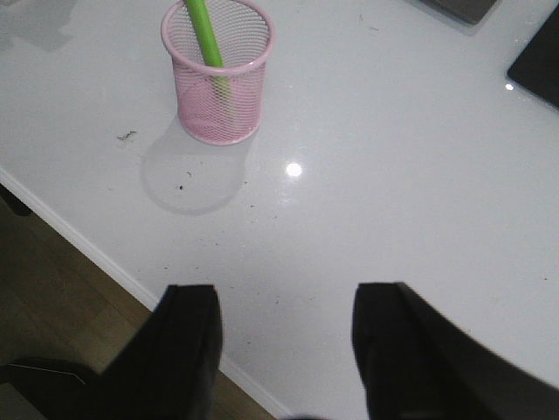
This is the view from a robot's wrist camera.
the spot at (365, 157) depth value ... 0.424 m.
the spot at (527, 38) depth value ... 0.540 m.
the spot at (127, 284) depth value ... 0.340 m.
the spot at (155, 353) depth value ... 0.087 m.
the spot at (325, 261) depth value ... 0.368 m.
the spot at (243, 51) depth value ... 0.385 m.
